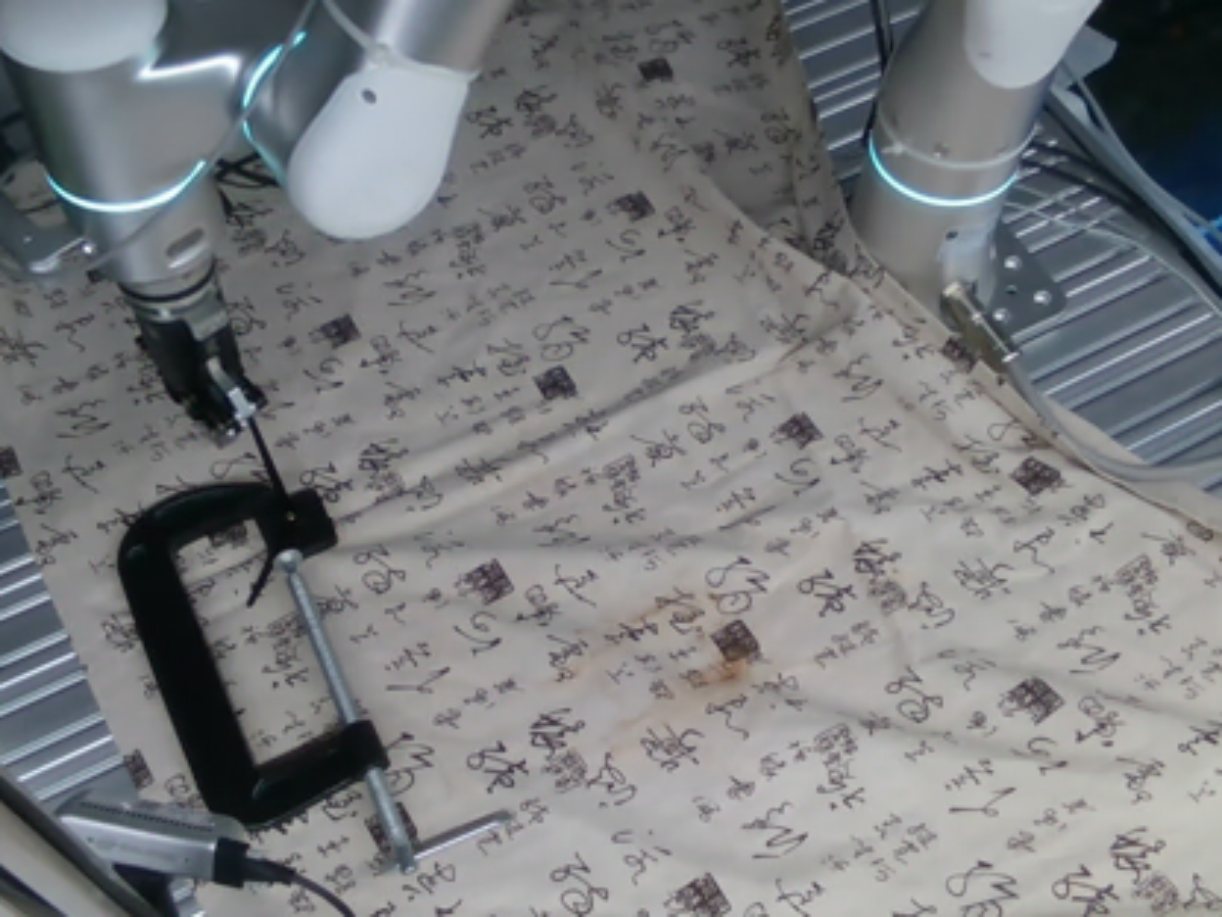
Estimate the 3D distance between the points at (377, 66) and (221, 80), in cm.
10.9
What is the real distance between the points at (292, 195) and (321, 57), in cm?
7.9
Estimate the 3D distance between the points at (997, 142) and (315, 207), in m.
0.549
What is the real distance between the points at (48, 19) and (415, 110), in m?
0.197
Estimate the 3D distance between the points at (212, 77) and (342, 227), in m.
0.110
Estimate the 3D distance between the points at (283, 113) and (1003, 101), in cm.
53.8
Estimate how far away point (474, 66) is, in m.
0.758
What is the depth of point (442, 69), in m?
0.743
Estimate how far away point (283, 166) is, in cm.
77.2
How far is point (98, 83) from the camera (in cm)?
75.7
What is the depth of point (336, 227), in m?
0.793
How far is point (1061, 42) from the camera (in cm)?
97.0
